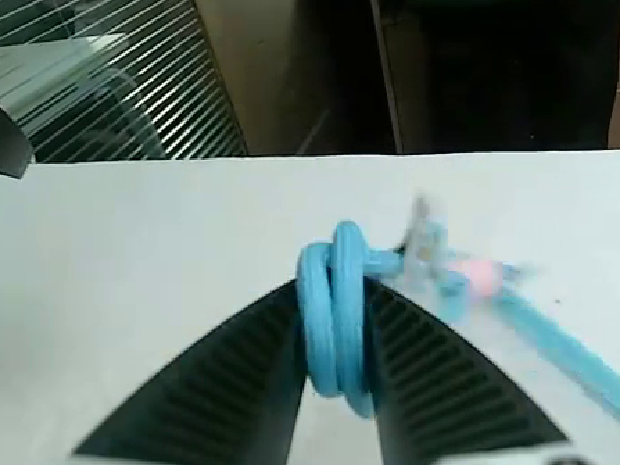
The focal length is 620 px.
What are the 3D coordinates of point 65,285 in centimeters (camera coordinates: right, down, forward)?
(-20.1, 4.3, 54.8)

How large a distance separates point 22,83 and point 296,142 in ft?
2.623

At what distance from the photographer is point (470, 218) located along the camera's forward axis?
503 mm

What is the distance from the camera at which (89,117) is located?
1049 millimetres

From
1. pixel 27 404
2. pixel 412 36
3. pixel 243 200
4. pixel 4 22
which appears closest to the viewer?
pixel 27 404

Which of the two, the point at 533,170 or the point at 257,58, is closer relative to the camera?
the point at 533,170

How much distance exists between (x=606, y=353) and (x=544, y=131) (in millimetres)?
970

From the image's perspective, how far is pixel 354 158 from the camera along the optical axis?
2.051 feet

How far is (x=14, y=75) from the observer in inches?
36.36

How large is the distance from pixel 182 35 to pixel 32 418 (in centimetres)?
95.0

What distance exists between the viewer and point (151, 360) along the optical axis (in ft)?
1.467

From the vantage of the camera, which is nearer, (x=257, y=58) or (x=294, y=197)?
(x=294, y=197)

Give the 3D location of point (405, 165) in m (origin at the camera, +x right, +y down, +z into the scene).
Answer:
(0.093, -0.065, 0.598)

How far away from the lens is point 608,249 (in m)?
0.438

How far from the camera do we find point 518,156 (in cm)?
56.1

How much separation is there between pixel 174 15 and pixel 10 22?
34.5 centimetres

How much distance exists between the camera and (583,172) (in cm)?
52.0

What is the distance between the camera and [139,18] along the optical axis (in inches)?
44.58

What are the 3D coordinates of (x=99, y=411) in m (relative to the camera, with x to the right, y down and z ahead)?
(-0.131, 0.112, 0.418)

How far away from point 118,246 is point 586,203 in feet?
1.330

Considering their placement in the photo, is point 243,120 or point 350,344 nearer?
point 350,344

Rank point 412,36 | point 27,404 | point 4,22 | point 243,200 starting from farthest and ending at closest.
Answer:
point 412,36 → point 4,22 → point 243,200 → point 27,404

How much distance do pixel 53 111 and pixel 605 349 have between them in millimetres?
875
